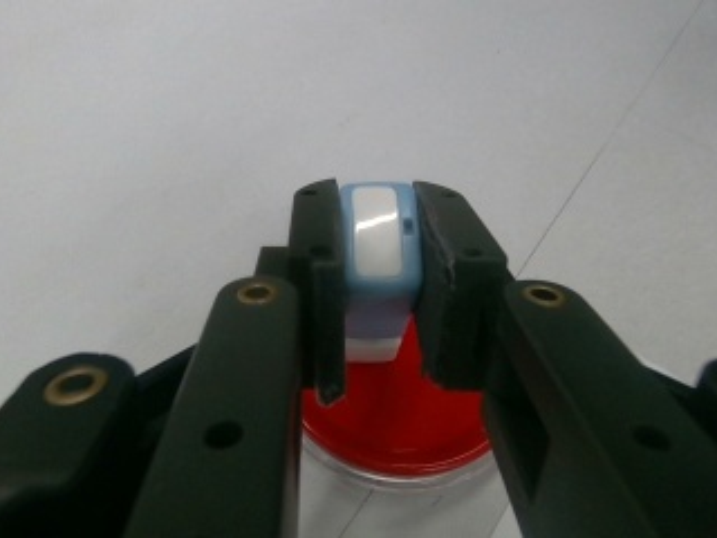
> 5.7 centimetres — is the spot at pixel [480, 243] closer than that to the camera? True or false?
false
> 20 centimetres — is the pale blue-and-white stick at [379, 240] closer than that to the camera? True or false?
true
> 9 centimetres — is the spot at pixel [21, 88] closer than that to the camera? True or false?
false
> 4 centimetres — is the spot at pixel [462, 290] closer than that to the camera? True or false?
false
